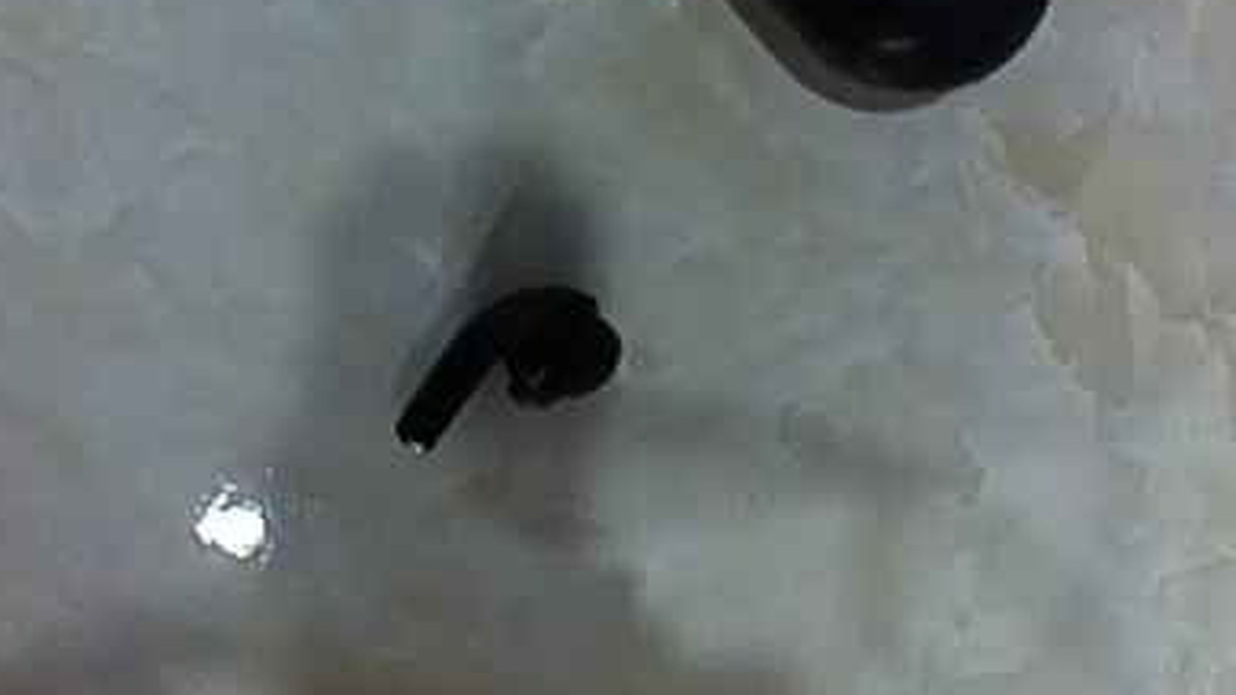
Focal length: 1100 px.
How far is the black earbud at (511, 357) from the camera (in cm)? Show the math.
True span ≈ 2.8 cm
Opposite edges: (416, 392), (609, 323)
Apparent span = √((609 − 416)² + (392 − 323)²) = 205 px
Depth = focal length × true span / apparent span = 1100 × 2.8 / 205 = 15.0 cm
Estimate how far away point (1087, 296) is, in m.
0.160
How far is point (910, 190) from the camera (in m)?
0.154
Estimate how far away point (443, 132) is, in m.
0.144
